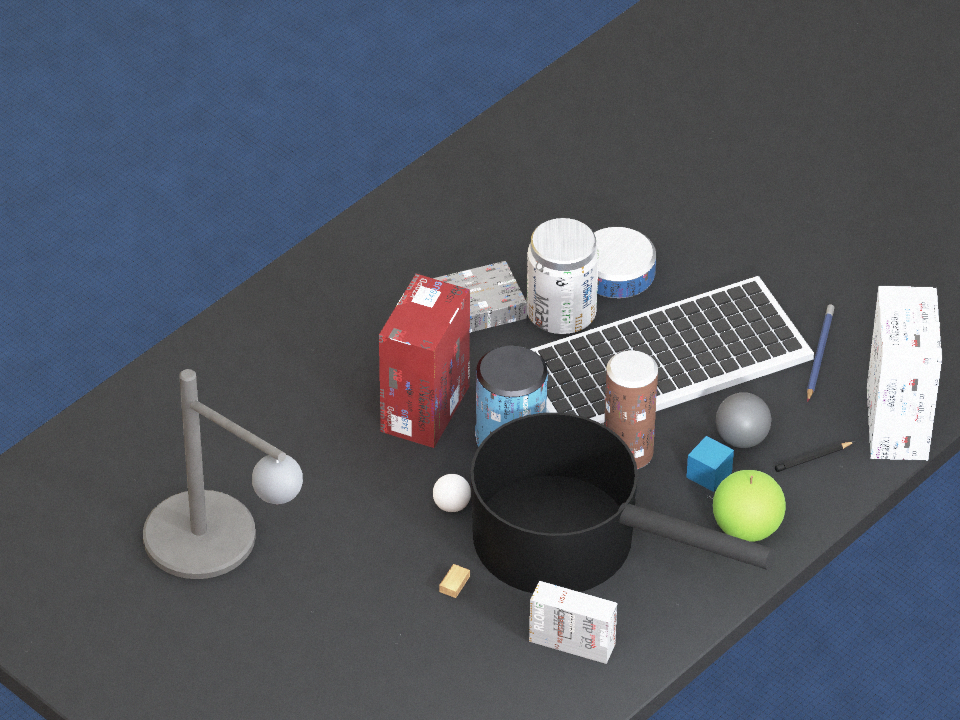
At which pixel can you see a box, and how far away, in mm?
(490, 295), 4056 mm

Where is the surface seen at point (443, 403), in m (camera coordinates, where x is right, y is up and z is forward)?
(-0.038, -0.046, 3.917)

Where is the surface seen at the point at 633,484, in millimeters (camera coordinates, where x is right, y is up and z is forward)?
(157, -127, 3794)

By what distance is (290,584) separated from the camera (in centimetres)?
380.0

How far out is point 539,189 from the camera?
165.81 inches

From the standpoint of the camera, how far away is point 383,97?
5.701 m

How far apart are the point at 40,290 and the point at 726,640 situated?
190.6 centimetres

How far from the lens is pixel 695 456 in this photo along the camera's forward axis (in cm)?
388.0

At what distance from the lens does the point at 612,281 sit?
4.067 metres

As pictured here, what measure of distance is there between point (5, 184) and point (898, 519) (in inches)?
56.89

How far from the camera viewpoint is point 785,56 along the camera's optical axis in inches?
172.15

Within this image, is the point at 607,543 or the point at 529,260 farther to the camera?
the point at 529,260

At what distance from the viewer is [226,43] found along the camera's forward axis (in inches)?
227.83

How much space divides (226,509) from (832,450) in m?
0.642

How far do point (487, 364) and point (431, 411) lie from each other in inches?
3.19

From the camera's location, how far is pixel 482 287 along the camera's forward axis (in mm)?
4064

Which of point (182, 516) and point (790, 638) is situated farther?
point (790, 638)

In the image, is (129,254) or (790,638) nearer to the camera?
(790,638)

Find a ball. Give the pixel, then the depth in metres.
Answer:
(743, 420), 3.894 metres
